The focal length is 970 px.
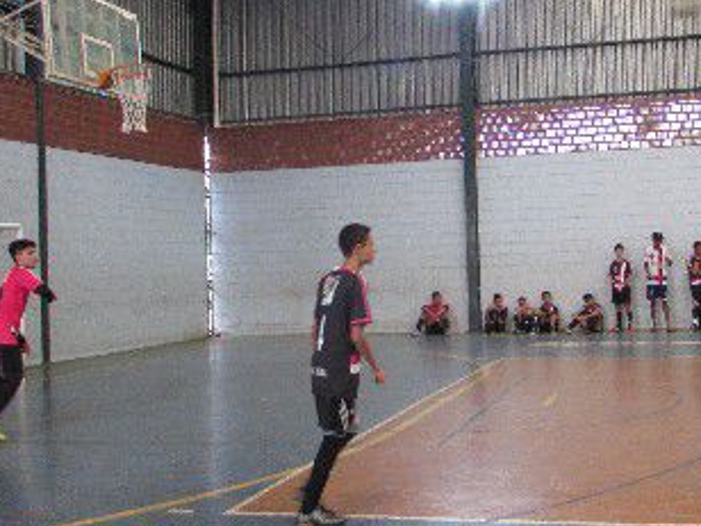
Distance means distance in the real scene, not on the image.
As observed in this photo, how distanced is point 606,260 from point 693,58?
5.31 metres

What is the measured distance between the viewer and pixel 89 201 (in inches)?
812

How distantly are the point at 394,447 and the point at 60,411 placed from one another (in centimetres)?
519

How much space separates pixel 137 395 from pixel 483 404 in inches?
197

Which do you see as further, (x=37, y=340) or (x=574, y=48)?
(x=574, y=48)

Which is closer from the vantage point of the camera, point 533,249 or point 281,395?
point 281,395

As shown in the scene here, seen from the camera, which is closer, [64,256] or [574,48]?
[64,256]

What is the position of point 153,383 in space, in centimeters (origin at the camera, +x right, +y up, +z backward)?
(-298, -182, -1511)

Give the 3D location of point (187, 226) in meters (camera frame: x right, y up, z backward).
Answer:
(-4.02, 0.93, -24.39)

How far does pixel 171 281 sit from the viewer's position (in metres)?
23.5

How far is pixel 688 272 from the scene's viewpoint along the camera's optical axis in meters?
22.3

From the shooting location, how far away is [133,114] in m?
18.9

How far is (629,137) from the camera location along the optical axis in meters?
22.9

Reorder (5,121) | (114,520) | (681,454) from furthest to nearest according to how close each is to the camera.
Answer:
1. (5,121)
2. (681,454)
3. (114,520)

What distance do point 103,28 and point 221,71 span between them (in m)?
7.70

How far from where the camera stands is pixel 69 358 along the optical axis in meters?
19.7

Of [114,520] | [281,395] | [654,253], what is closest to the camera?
[114,520]

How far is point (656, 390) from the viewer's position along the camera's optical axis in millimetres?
12156

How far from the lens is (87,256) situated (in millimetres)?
20489

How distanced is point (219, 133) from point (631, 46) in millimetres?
10775

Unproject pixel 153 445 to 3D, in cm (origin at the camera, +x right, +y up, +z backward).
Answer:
(-192, -178, -977)

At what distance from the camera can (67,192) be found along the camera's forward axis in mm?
19894

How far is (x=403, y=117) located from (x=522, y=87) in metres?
3.07
